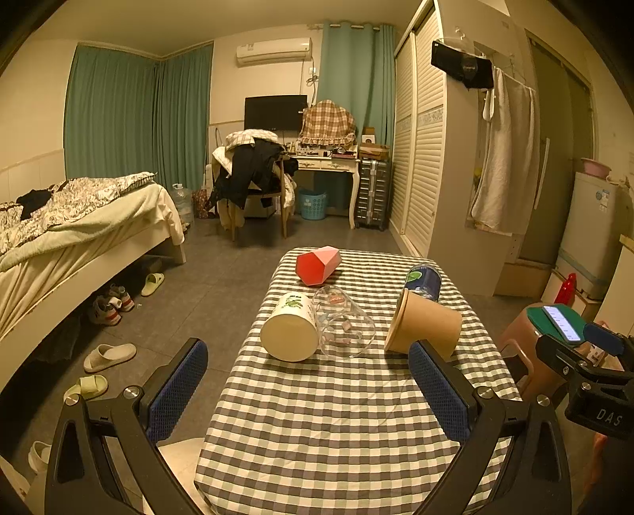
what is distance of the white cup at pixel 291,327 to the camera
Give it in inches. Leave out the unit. 10.8
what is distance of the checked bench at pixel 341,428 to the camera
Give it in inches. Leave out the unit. 8.2
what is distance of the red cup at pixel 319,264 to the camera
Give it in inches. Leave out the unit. 17.1
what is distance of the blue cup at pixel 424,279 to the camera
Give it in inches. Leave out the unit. 14.2
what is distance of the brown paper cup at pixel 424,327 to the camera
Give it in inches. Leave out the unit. 10.3
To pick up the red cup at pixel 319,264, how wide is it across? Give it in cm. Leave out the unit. 6.2
